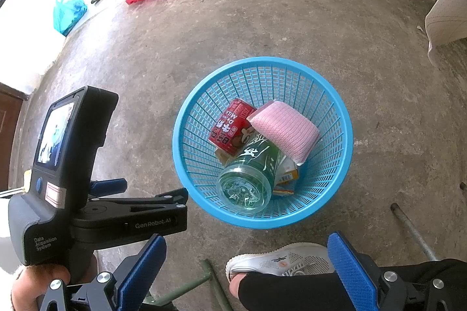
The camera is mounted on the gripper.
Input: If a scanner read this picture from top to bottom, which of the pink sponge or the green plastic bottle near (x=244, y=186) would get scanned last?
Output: the green plastic bottle
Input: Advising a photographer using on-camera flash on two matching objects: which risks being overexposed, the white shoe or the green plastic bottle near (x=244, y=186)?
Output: the green plastic bottle
